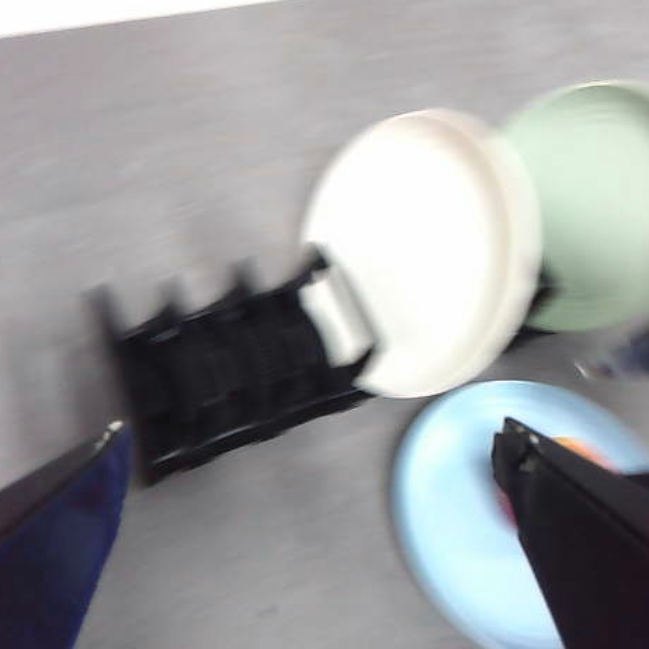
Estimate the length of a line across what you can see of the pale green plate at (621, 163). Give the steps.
Physical size: about 18.6 cm
Edges: (605, 83), (634, 317)
Apparent size = sqrt((634 - 605)^2 + (317 - 83)^2) = 236 px
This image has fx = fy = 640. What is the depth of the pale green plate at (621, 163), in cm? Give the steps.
Distance from the camera = focal length * physical size / apparent size = 640 * 18.6 / 236 = 50.4 cm
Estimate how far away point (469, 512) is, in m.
0.461
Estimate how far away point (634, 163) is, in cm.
50.5
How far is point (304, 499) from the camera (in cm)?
45.3
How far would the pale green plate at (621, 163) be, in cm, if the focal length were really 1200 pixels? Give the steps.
Distance from the camera = focal length * physical size / apparent size = 1200 * 18.6 / 236 = 94.6 cm
